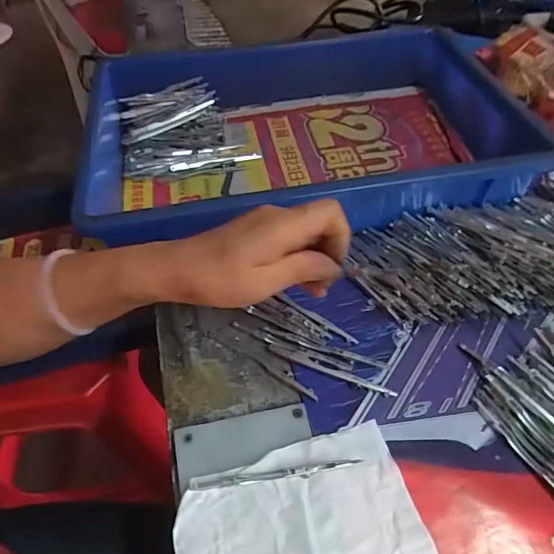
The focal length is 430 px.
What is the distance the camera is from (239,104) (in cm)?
57.5

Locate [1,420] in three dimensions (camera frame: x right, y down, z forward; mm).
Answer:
(-342, 178, 534)

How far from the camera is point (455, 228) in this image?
394 mm

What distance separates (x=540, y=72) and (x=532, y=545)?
499mm

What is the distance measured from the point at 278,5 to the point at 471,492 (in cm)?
88.3

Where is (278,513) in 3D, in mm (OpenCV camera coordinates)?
(1, 148, 269)

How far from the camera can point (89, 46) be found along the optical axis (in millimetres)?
1270

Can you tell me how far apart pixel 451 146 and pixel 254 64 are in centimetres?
26.0

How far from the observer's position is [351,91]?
0.604 meters

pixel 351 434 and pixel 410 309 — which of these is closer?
pixel 351 434

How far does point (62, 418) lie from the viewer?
55.4 centimetres

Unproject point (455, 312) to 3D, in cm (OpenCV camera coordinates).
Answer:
(14.9, 3.0, 36.0)

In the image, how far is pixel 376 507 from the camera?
0.272m

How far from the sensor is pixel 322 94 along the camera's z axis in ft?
1.969

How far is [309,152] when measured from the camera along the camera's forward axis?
20.19 inches

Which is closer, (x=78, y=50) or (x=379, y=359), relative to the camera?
(x=379, y=359)

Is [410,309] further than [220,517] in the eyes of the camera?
Yes

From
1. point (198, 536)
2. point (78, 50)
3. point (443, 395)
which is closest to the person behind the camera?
point (198, 536)

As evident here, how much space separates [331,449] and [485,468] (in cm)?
10.4

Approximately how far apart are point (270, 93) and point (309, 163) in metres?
0.141

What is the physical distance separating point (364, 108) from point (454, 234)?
257 mm

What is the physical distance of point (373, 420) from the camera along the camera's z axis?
0.309m

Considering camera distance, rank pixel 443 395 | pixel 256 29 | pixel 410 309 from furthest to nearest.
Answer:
pixel 256 29, pixel 410 309, pixel 443 395
